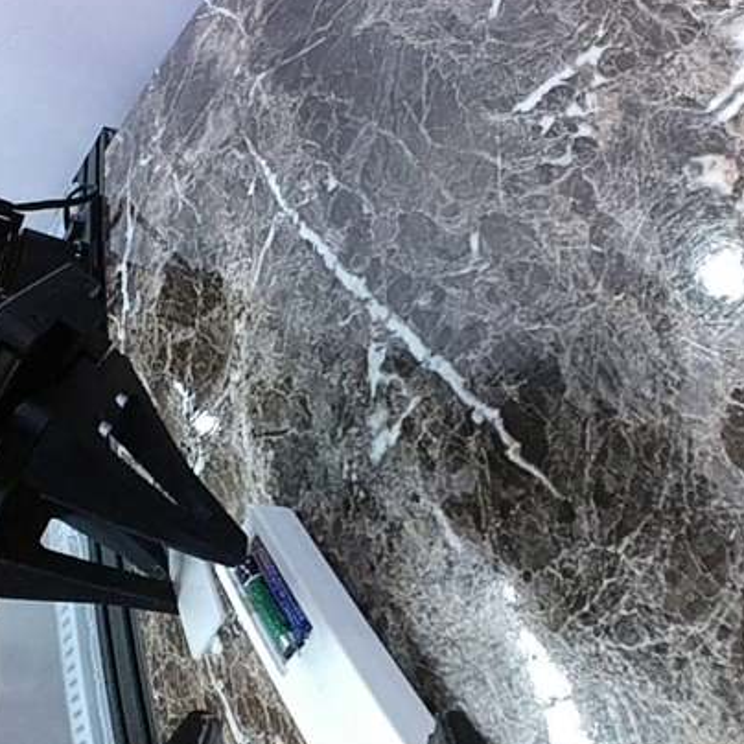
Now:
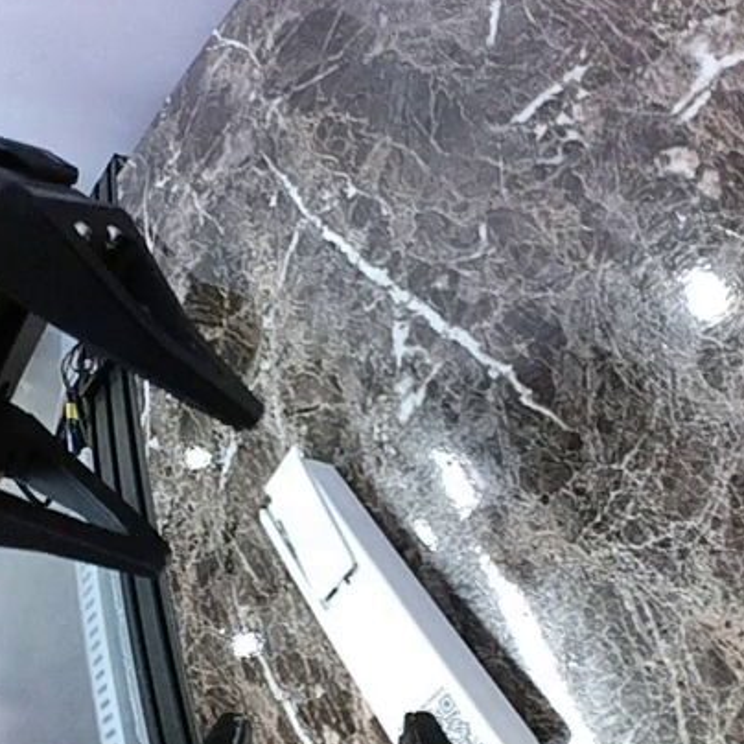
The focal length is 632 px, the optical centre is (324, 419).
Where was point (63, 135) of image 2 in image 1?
[56, 102]
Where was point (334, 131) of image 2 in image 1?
[317, 113]
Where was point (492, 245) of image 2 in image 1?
[484, 260]
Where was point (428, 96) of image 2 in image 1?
[420, 76]
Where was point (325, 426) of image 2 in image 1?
[292, 454]
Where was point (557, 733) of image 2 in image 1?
out of view
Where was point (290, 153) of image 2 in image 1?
[271, 136]
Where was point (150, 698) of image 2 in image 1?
[118, 716]
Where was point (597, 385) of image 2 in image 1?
[597, 447]
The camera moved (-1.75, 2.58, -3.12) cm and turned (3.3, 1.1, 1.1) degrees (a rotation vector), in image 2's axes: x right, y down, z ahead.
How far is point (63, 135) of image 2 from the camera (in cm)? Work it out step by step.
Same point in image 1: (56, 102)
Lens distortion: too large to triangulate
Estimated depth ~ 60.6 cm
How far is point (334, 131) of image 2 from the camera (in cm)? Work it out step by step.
Same point in image 1: (317, 113)
Lens distortion: too large to triangulate
Estimated depth ~ 33.0 cm
